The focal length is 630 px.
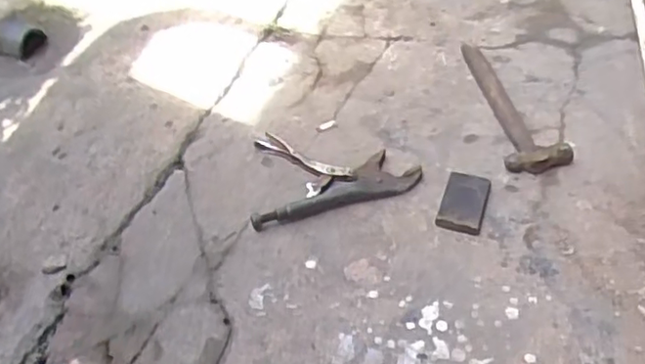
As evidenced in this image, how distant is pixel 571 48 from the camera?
988 mm

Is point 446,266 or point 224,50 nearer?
point 446,266

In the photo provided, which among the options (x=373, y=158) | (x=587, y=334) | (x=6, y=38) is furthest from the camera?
(x=6, y=38)

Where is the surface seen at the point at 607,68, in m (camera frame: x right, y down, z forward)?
(0.433, -0.171, 0.961)

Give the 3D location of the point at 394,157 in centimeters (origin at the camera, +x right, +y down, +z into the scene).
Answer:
(9.5, -3.3, 83.9)

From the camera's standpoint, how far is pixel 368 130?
87.8cm

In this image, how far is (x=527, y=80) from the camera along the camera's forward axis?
3.061ft

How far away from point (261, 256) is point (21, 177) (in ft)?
1.13

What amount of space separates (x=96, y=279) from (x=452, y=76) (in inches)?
22.77

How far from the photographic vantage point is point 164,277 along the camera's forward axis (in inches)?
27.39

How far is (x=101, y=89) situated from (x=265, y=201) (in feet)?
1.14

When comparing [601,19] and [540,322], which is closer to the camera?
[540,322]

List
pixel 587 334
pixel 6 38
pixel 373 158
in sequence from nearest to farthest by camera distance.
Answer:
pixel 587 334
pixel 373 158
pixel 6 38

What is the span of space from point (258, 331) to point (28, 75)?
58.4cm

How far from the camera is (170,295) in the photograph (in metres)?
0.68

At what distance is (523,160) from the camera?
0.81m

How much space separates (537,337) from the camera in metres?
0.65

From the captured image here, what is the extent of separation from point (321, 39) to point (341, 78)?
3.61 inches

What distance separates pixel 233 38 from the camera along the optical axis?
101.6cm

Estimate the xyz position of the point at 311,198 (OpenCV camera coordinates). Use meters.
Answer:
(-0.014, 0.019, 0.763)

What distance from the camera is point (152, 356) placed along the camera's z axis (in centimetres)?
62.7

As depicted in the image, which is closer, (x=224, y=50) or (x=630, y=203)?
(x=630, y=203)

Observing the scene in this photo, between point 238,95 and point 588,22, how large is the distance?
0.59 metres
